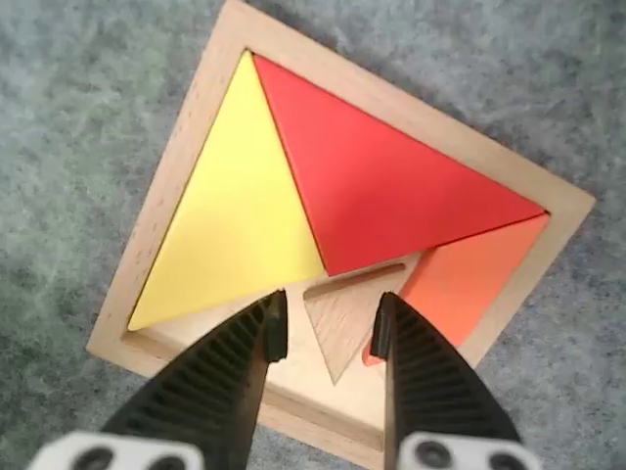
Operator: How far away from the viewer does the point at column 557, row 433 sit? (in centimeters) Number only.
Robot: 16.9
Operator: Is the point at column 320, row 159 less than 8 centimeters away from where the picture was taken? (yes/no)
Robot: no
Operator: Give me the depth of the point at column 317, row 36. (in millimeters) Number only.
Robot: 129
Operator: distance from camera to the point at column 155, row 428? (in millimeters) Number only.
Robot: 79
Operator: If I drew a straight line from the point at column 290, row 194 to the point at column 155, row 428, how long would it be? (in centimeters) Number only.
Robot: 7.5
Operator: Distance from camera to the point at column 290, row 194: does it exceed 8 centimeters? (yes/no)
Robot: yes
